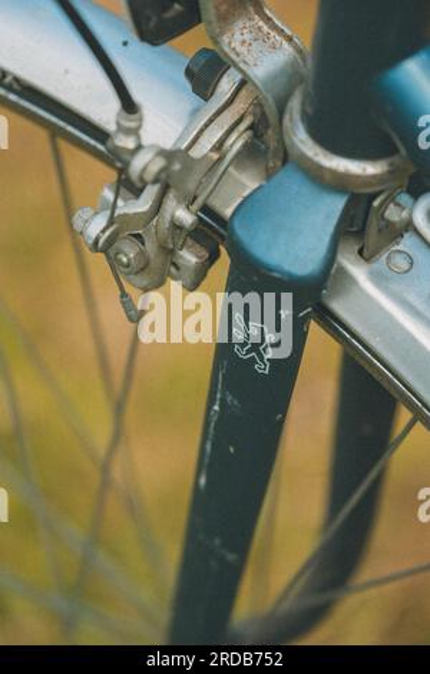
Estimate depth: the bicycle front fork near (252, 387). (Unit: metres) 0.552 m
